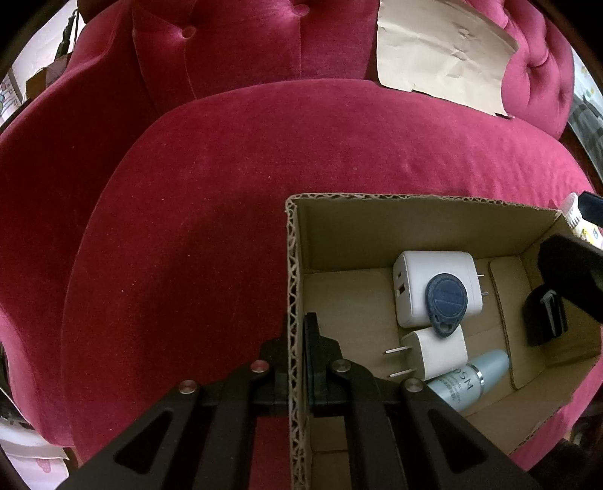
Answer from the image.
<question>Need the farther of the seat cushion at 187,227 and the large white charger at 426,278 from the camera.
A) the large white charger
B) the seat cushion</question>
<answer>B)</answer>
<question>distance camera the small white charger at 438,355
A) 0.095 m
B) 0.450 m
C) 0.982 m
D) 0.207 m</question>
<answer>A)</answer>
<question>What's the as-the-crow-flies distance from the point at 194,101 to the small white charger at 438,355?
A) 0.444 m
B) 0.210 m
C) 0.100 m</question>
<answer>A)</answer>
